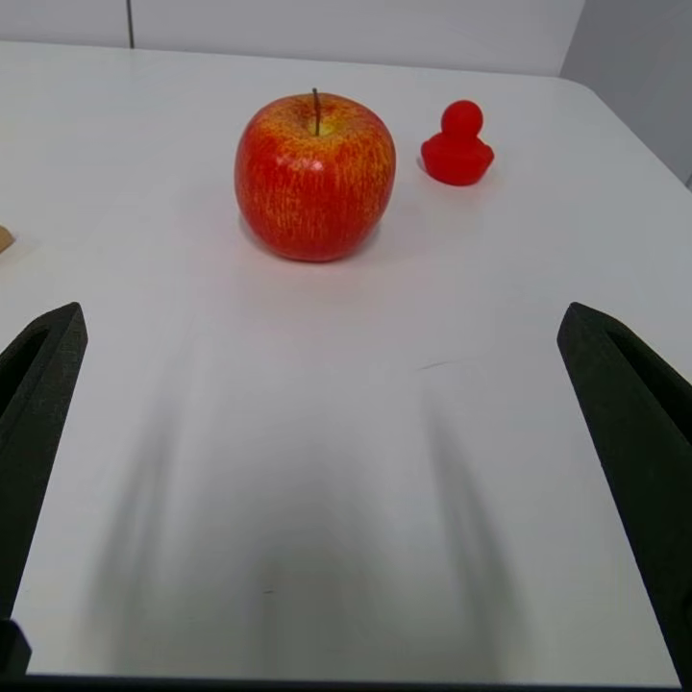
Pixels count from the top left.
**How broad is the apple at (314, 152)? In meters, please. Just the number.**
0.075

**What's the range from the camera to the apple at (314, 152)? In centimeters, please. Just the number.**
27.7

